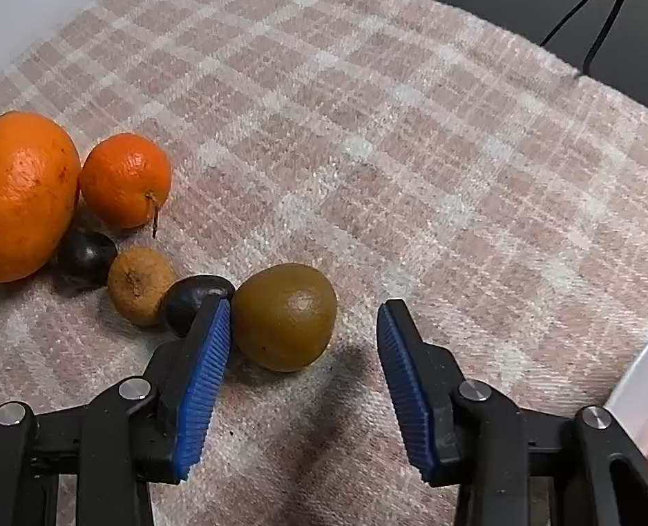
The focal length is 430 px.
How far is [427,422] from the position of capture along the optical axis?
0.252 ft

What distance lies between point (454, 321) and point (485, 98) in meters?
0.11

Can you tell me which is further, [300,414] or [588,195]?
[588,195]

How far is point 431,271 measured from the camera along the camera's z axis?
0.490ft

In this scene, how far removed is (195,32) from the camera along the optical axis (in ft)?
0.71

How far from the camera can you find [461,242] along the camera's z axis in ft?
0.50

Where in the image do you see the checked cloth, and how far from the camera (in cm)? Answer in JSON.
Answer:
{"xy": [399, 110], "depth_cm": 18.1}

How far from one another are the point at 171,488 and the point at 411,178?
145mm

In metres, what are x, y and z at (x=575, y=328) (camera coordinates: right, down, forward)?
(0.092, 0.027, 0.136)

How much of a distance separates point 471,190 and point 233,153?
0.10 metres

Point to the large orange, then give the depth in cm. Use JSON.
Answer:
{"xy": [10, 195], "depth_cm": 11.6}

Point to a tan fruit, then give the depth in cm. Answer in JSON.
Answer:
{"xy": [141, 284], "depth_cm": 13.4}

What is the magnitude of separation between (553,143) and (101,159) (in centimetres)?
19.2

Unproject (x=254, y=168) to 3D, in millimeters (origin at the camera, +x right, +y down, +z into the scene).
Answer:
(-29, -39, 173)

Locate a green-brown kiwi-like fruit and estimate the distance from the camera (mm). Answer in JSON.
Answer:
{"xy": [287, 317], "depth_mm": 118}

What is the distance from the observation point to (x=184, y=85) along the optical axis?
7.82 inches

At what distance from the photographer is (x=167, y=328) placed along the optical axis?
13.5cm

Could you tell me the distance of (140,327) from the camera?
0.15 m

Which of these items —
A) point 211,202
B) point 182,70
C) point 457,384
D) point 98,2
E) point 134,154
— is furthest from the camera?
point 98,2

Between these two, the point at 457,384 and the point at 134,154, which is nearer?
the point at 457,384

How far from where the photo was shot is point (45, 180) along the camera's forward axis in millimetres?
127
